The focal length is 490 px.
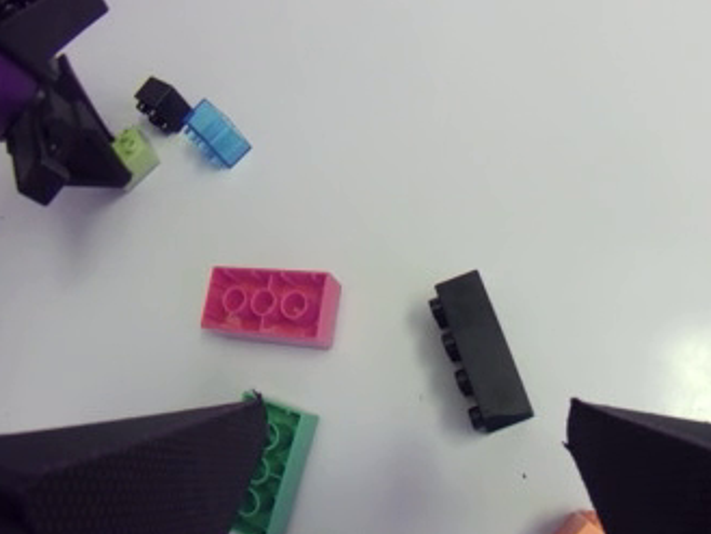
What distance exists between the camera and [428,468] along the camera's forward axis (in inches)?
7.86

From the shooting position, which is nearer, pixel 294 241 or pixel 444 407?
pixel 444 407

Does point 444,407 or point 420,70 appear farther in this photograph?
point 420,70

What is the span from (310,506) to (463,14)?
30.1cm

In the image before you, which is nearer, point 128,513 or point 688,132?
point 128,513

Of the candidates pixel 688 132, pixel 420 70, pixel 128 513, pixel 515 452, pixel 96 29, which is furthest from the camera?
pixel 96 29

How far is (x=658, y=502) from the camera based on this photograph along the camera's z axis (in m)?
0.066

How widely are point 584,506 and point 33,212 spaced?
429mm

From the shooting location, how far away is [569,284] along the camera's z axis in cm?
21.0

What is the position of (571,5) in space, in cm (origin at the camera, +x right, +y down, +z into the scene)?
(13.5, -17.5, 26.9)

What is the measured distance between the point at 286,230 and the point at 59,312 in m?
0.179

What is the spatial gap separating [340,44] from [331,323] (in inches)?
7.48

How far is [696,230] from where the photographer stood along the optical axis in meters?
0.199

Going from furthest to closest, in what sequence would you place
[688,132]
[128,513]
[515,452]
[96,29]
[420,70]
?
[96,29], [420,70], [688,132], [515,452], [128,513]

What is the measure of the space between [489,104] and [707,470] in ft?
0.774

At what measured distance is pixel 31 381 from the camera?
0.936 ft

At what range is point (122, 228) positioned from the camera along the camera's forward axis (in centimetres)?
30.1

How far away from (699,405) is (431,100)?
0.212 m

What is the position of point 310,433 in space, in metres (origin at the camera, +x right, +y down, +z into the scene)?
(-0.022, 0.074, 0.212)

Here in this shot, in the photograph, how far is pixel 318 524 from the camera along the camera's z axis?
0.668 feet

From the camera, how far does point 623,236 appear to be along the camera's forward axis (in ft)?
0.688

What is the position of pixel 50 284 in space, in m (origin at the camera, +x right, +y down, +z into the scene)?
(-0.223, 0.010, 0.308)

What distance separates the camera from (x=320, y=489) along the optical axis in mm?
209
